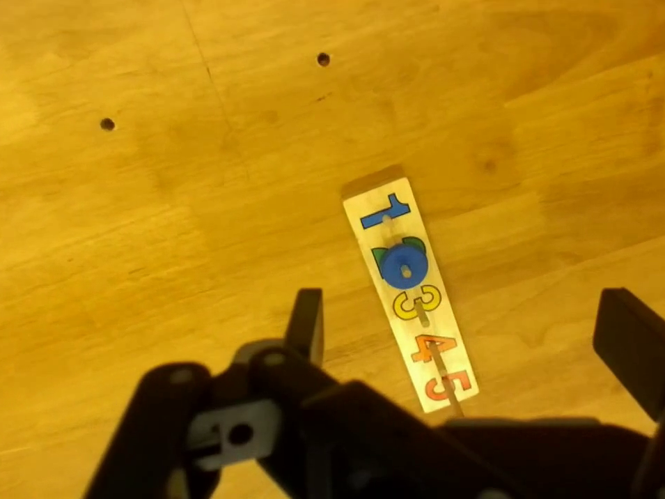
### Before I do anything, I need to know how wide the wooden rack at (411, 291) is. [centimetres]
Around 5.4 centimetres across.

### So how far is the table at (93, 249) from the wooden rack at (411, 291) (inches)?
I get 9.9 inches.

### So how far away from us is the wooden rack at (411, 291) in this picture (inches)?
It's about 16.9 inches away.

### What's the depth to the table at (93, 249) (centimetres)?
It's 39.3 centimetres away.

